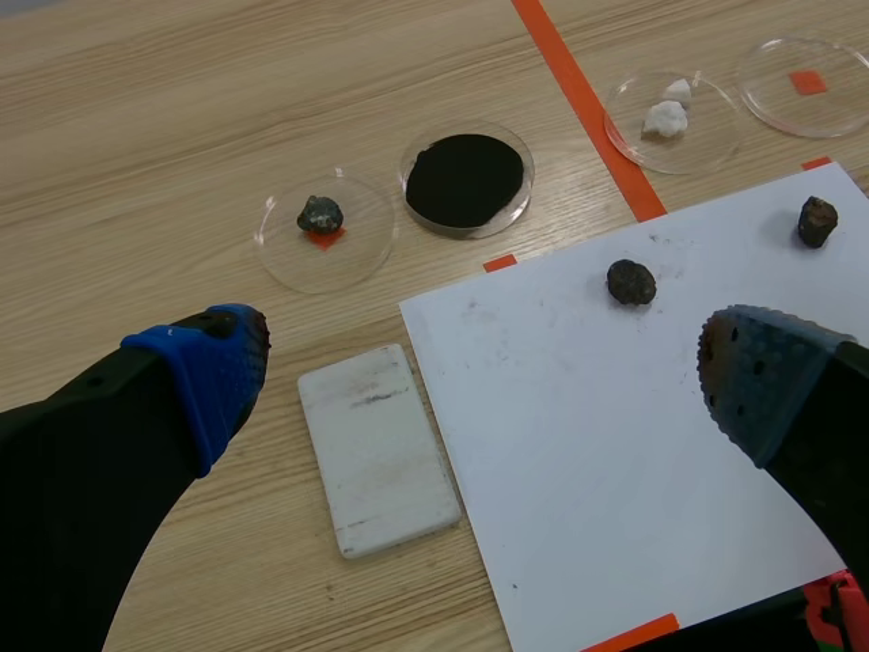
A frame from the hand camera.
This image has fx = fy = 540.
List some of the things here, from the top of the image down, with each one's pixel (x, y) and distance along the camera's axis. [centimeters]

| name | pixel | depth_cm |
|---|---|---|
| clear petri dish | [804, 87] | 37.0 |
| white rock | [679, 91] | 36.8 |
| white rock | [667, 118] | 35.6 |
| clear petri dish | [712, 135] | 36.0 |
| black powder | [459, 181] | 35.7 |
| dark brown rock | [319, 215] | 33.8 |
| dark brown rock | [818, 218] | 30.6 |
| clear petri dish | [300, 262] | 34.5 |
| dark brown rock | [629, 281] | 30.2 |
| white paper sheet | [603, 497] | 27.3 |

